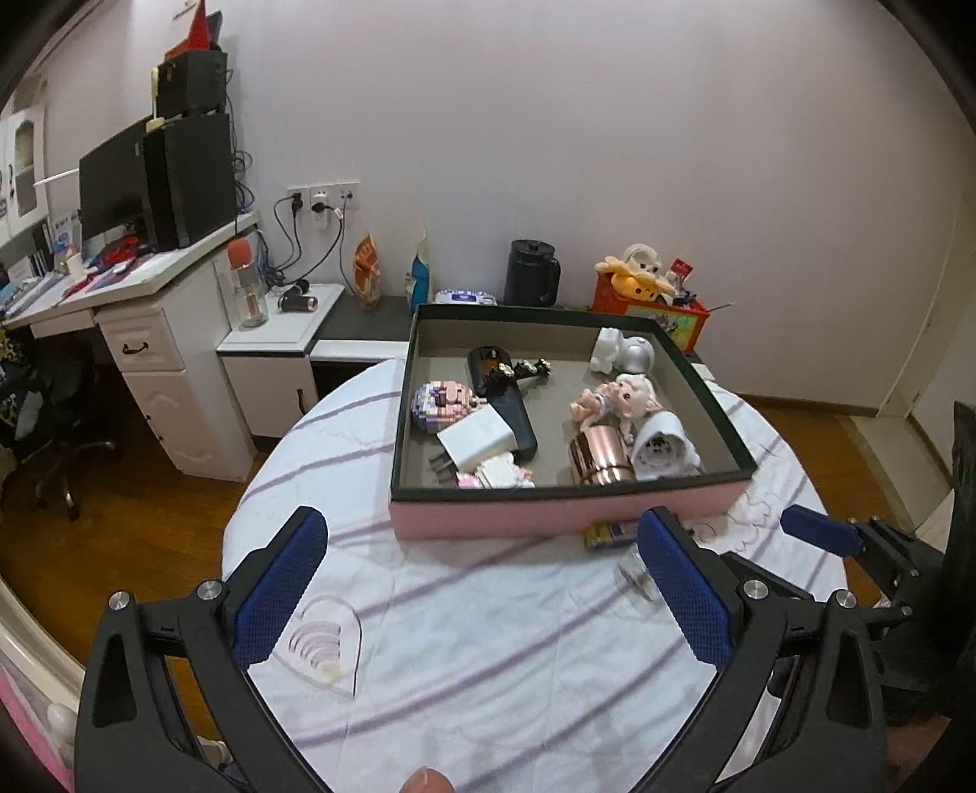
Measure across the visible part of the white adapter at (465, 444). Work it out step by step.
Real span ≈ 6.9 cm
Opposite edges: (431, 462), (507, 424)
Apparent span = √((507 - 431)² + (462 - 424)²) = 85 px
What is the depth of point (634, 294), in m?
0.93
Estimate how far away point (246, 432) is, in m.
1.06
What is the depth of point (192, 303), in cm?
73.0
